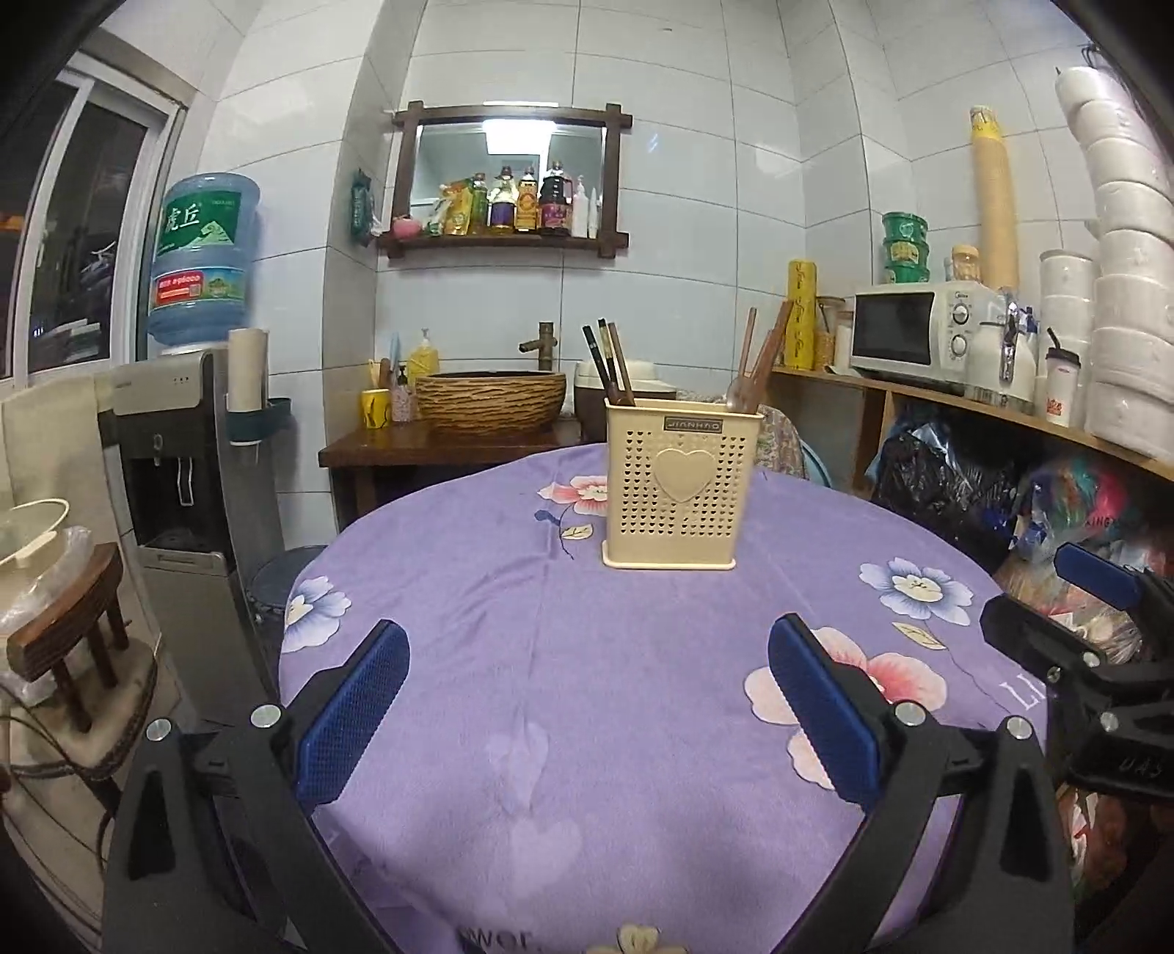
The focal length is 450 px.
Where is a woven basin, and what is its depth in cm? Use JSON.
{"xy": [489, 400], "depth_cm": 94.5}
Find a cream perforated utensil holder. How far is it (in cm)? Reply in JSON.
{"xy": [680, 483], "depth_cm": 39.6}
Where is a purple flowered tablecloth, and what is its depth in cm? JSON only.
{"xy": [587, 696], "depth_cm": 25.8}
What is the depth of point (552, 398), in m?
1.035
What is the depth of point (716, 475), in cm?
39.4
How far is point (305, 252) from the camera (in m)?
0.784
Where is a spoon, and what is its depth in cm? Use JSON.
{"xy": [739, 392], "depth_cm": 42.1}
